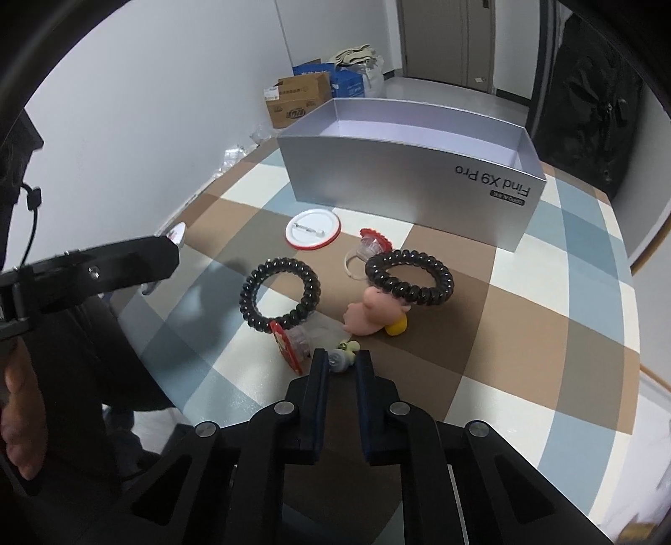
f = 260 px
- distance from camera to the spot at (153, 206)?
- 0.760 m.
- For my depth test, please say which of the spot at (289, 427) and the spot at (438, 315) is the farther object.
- The spot at (438, 315).
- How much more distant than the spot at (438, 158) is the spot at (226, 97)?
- 0.645 m.
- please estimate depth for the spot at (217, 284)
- 0.173 m.
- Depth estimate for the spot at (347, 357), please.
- 0.124 m.
